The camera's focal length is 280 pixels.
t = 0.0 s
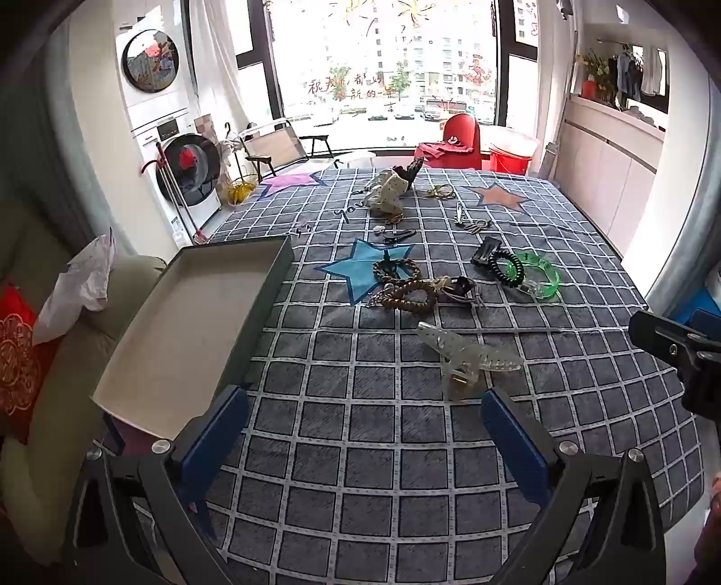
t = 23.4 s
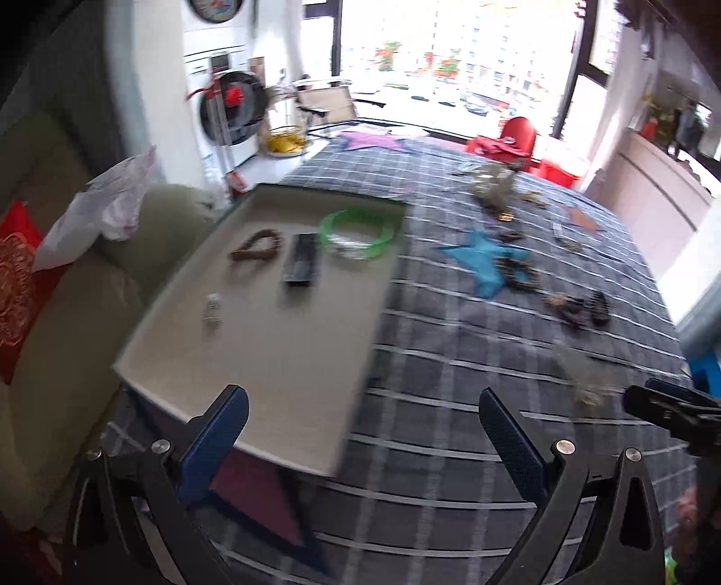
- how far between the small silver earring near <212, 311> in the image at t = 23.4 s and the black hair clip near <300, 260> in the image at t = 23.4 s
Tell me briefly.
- Roughly 10.2 centimeters in a straight line.
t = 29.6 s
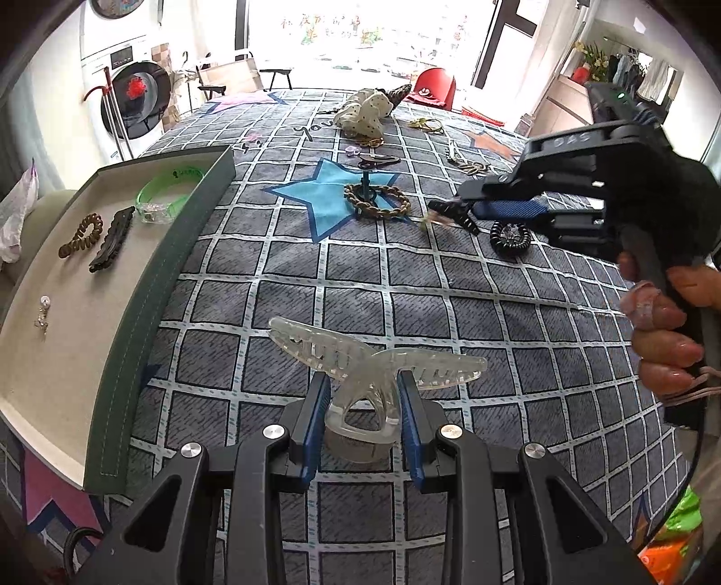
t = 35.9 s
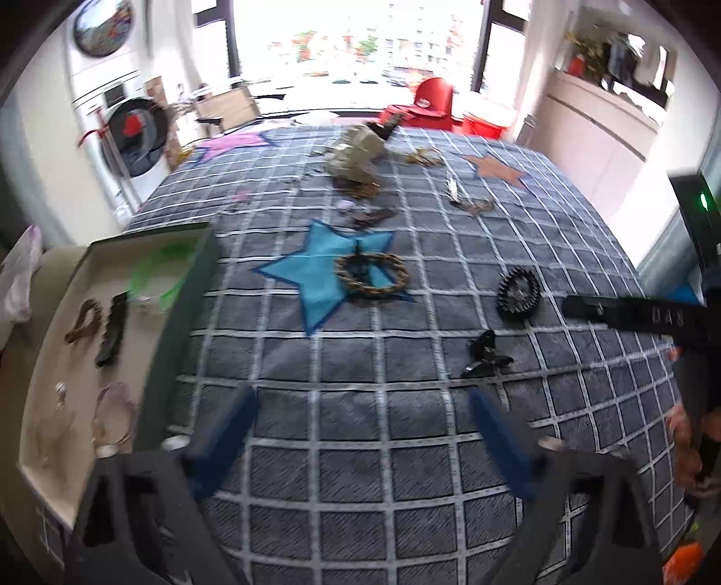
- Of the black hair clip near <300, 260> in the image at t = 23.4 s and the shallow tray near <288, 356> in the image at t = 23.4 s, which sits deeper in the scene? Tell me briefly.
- the black hair clip
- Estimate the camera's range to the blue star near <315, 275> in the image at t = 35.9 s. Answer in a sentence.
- The depth is 23.0 centimeters.
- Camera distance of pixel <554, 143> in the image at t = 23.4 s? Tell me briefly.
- Maybe 133.5 centimeters.
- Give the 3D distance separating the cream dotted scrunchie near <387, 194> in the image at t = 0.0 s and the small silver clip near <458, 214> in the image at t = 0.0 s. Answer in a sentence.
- I get 12.3 centimeters.
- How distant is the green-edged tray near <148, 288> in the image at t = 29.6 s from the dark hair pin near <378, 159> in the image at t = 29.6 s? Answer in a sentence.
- That's roughly 25.9 centimeters.
